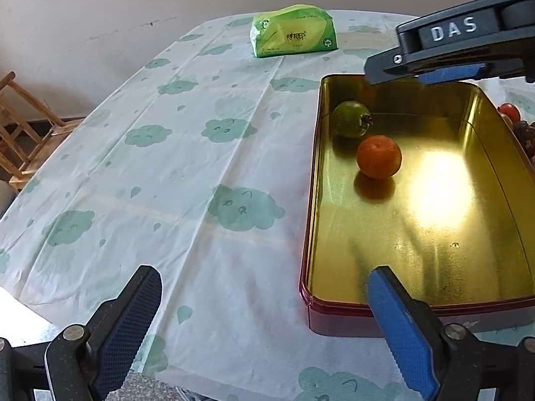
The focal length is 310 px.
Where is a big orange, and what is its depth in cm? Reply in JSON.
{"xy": [377, 152], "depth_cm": 23.5}
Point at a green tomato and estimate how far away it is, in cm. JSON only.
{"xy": [353, 120], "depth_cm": 26.9}
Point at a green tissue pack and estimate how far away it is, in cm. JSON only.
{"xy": [297, 28], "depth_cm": 43.0}
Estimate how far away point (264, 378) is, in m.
0.156
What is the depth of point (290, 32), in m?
0.434
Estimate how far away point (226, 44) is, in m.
0.541
